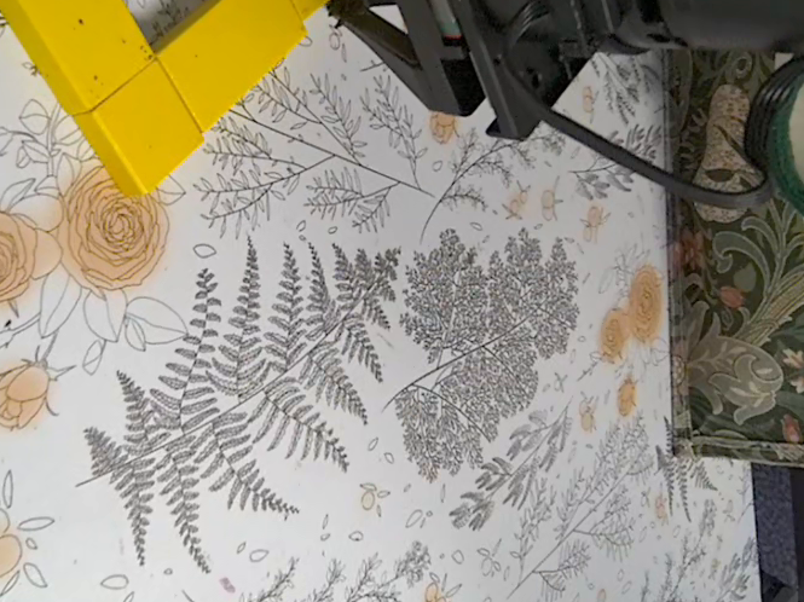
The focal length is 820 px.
Operator: Which way should the gripper drift, right or left, to steer clear of the small yellow block near [137, 127]?
Options: right | left
Robot: right
Operator: If this photo were flipped top-to-bottom, on which side of centre would the small yellow block near [137, 127] be: right or left?
Options: right | left
Robot: left
